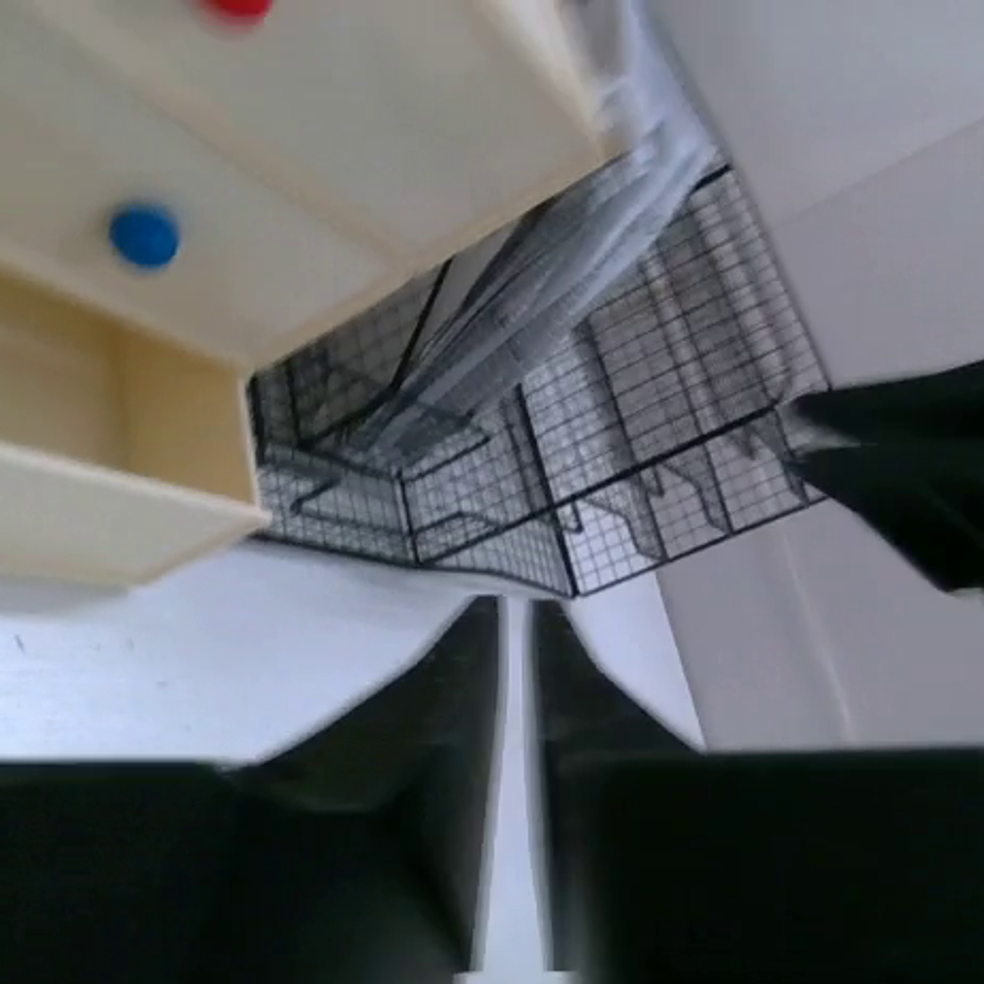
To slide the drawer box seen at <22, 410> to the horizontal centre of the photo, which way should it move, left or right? right
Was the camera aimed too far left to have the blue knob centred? no
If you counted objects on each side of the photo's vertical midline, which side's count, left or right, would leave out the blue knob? right
